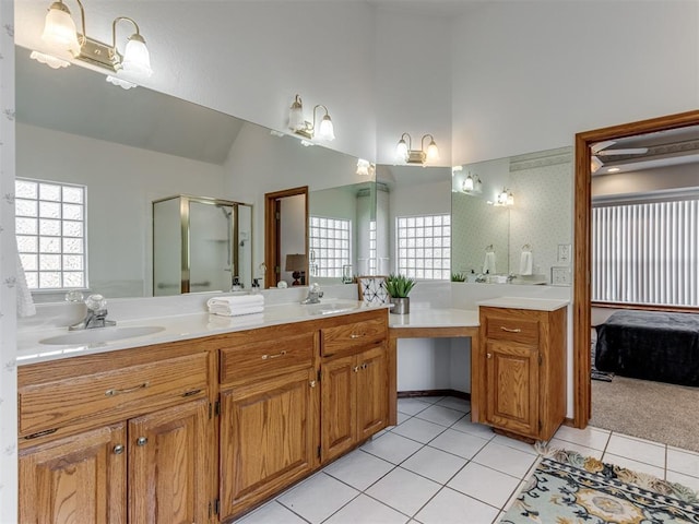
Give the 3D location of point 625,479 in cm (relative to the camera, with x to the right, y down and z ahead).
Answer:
(152, 120, 206)

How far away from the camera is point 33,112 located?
61.7 inches

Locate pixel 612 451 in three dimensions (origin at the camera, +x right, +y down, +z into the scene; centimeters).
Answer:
(168, 121, 238)

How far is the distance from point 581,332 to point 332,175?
2194 millimetres

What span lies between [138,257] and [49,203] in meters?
0.42

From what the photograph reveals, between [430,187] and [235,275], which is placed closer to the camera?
[235,275]

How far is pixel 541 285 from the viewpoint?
114 inches

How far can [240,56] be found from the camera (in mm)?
2287

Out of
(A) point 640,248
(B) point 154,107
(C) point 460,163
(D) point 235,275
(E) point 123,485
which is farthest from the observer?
(A) point 640,248

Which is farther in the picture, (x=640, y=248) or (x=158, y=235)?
(x=640, y=248)

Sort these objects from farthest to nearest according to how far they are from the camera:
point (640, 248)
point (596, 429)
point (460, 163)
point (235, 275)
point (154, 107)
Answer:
point (640, 248), point (460, 163), point (596, 429), point (235, 275), point (154, 107)

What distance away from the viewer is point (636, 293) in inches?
235

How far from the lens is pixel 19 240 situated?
5.01 feet

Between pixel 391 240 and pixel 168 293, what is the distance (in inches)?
74.7

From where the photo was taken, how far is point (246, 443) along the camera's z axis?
1.68m

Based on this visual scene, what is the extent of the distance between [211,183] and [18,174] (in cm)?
85

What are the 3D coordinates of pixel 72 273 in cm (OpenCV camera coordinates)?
(-123, 5, 165)

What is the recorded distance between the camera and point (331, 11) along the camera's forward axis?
2.84 meters

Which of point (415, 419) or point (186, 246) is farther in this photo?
point (415, 419)

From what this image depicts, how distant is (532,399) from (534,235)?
4.09 feet

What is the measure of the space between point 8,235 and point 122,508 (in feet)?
3.24

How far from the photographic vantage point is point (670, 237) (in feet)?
18.7

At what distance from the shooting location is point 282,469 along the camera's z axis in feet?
6.02
